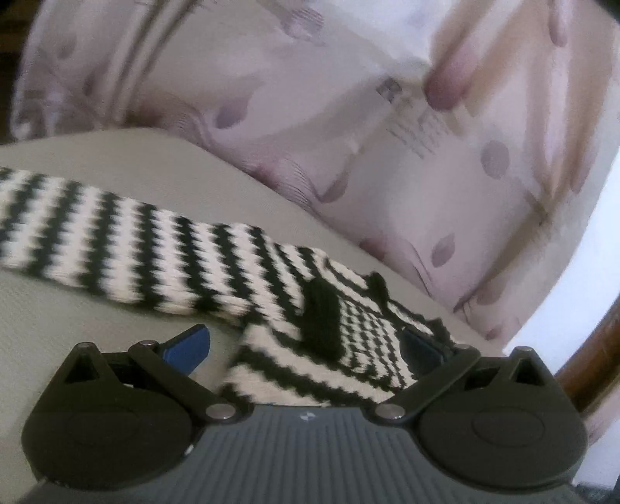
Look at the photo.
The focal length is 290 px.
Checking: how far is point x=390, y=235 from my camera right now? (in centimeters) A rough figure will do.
56 cm or so.
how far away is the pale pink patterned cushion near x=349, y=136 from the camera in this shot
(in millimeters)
495 mm.
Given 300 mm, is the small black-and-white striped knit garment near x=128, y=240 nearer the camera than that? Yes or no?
yes
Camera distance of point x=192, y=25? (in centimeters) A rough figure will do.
36 cm or so.
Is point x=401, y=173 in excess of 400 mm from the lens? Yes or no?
yes
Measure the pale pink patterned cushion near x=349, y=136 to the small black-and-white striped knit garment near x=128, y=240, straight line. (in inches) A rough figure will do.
Straight line: 17 in.
